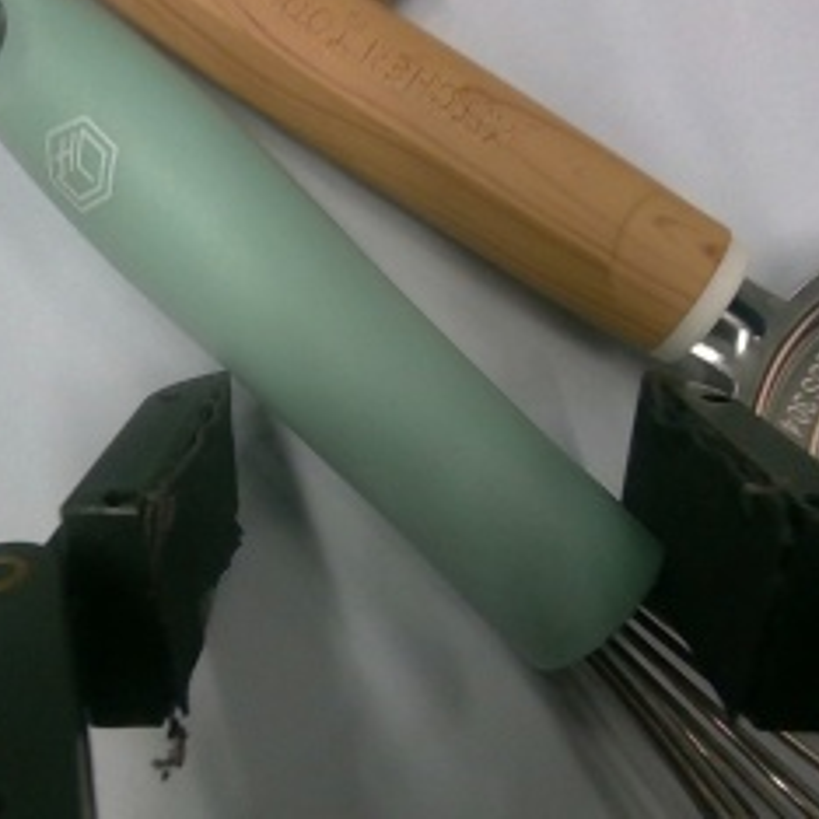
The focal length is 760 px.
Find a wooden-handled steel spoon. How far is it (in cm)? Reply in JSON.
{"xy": [456, 113], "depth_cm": 10.5}
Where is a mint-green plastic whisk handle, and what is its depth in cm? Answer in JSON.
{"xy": [299, 309], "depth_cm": 9.8}
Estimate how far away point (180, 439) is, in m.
0.077
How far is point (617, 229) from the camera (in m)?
0.103
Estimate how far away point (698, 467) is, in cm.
7.9
